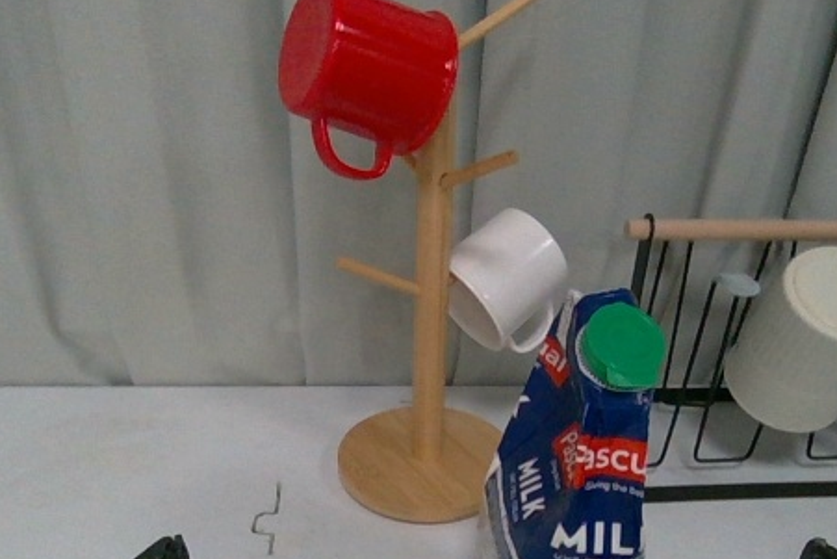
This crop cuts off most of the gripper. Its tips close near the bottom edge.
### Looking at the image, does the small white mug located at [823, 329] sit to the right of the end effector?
yes

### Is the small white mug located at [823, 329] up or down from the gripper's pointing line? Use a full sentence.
For pointing at the small white mug located at [823, 329], the required vertical shift in the gripper's frame is down.

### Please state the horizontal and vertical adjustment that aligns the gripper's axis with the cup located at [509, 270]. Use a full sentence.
The alignment correction needed for the cup located at [509, 270] in the gripper's own frame is 0.05 m right and 0.10 m down.

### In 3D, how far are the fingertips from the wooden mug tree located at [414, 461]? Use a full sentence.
The separation between the fingertips and the wooden mug tree located at [414, 461] measures 0.43 m.

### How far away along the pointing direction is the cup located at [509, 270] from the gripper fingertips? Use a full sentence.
The cup located at [509, 270] lies ahead of the gripper tips, along the gripper axis, by 0.36 m.

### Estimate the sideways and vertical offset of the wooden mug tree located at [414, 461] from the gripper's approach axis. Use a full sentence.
The alignment correction needed for the wooden mug tree located at [414, 461] in the gripper's own frame is 0.01 m left and 0.24 m down.

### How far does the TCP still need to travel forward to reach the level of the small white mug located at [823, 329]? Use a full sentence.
In the gripper's forward direction, the gap from the tips to the small white mug located at [823, 329] measures 0.30 m.

